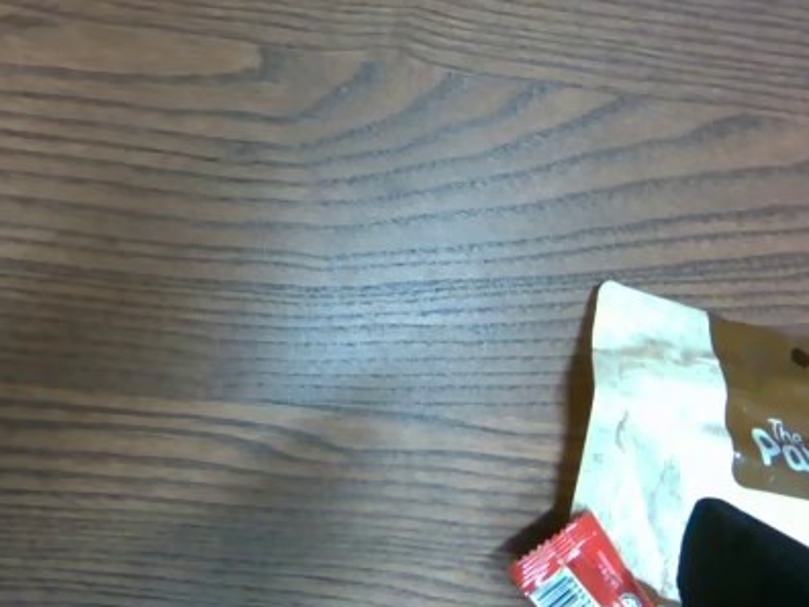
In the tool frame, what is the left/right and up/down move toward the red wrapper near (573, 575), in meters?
It's 0.081 m to the right and 0.100 m down.
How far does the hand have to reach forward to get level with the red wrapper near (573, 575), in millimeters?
81 mm from the fingertips.
